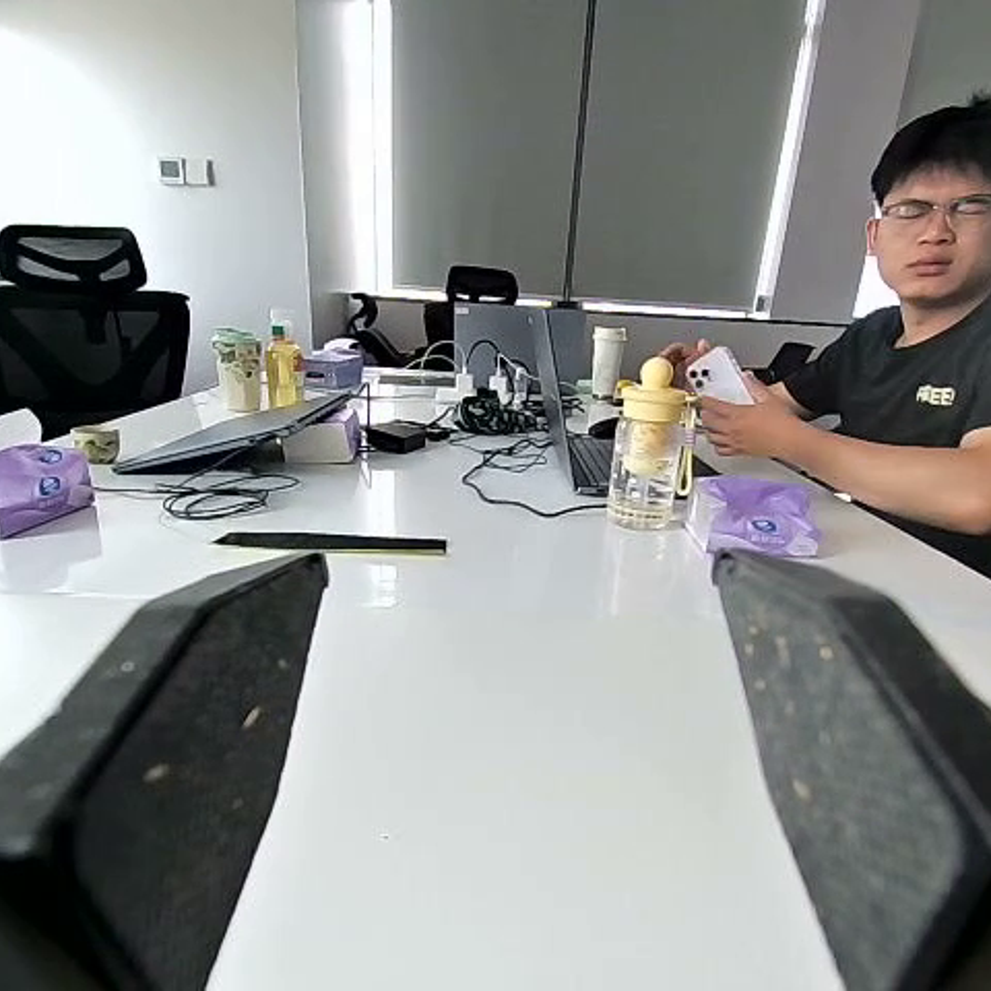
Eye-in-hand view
A vertical line starts at the photo's centre and slides sideways. To reach a side edge without ever crossing the purple tissue box at (1, 494), which way should it slide, left or right?
Right.
Would the purple tissue box at (1, 494) be in the half of this photo touching the neighbouring image if the neighbour went on the right?
No.
